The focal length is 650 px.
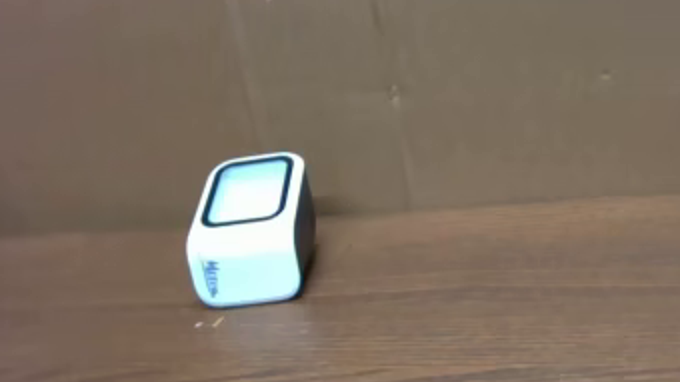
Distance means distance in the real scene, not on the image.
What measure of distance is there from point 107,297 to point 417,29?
371 millimetres

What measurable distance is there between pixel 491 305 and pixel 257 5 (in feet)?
1.175

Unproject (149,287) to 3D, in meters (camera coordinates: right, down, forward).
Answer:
(-0.171, 0.088, 0.614)

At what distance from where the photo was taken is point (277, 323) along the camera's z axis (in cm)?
50.5

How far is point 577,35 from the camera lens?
0.543 m

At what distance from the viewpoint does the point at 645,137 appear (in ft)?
1.821

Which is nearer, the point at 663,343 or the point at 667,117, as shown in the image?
the point at 663,343

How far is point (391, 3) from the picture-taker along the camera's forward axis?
58.8 cm

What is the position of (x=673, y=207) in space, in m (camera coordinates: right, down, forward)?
(0.295, 0.013, 0.541)

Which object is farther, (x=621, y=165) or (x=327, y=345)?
(x=621, y=165)

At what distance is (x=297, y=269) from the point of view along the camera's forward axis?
52.3 centimetres

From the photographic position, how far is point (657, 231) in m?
0.509

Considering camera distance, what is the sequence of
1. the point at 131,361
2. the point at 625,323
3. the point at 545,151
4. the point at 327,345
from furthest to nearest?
the point at 545,151 → the point at 131,361 → the point at 327,345 → the point at 625,323

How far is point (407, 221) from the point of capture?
633 mm

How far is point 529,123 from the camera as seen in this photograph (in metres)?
0.586

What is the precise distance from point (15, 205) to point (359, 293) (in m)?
0.514

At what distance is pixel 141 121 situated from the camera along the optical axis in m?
0.726

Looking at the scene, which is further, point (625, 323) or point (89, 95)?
point (89, 95)

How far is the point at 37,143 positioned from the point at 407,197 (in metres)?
0.430

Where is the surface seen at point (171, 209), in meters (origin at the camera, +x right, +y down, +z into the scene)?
(-0.186, 0.022, 0.760)

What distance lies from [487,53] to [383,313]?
9.99 inches

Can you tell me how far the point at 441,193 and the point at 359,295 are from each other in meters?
0.172

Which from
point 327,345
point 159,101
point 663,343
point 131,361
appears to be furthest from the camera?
point 159,101
